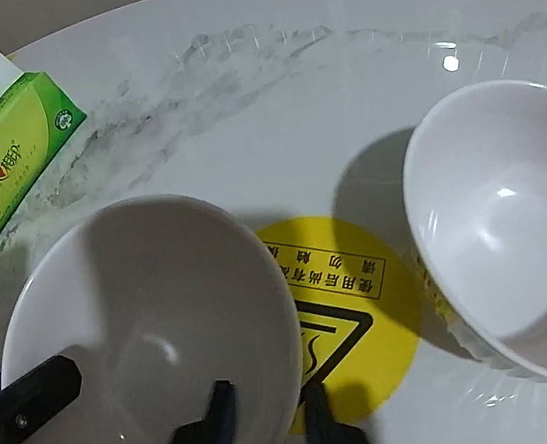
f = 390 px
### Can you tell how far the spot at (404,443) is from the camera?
Looks like 131 mm.

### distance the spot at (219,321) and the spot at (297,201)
About 73 mm.

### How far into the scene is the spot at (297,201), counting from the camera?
Maybe 195 mm.

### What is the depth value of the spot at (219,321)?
Its depth is about 155 mm.

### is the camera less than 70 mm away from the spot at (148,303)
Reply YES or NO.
NO

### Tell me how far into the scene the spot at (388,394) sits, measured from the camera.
It's 142 mm away.

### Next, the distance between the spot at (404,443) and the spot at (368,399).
Just about 24 mm.

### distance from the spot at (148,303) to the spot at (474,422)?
Somewhere around 147 mm.

